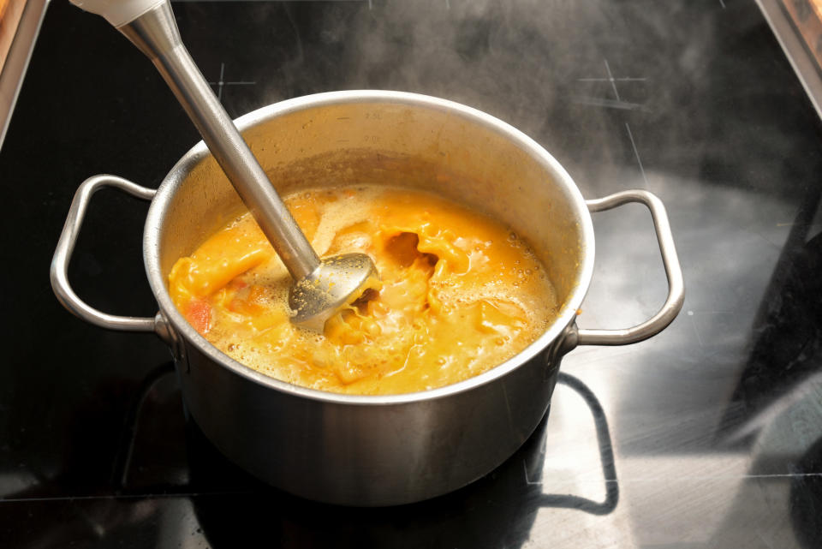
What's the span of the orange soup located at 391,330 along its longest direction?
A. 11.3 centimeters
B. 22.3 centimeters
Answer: B.
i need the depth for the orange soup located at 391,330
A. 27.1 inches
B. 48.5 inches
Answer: A.
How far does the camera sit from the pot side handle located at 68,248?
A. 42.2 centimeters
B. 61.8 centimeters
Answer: B.
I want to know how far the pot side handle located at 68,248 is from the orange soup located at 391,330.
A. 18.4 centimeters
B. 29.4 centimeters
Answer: A.
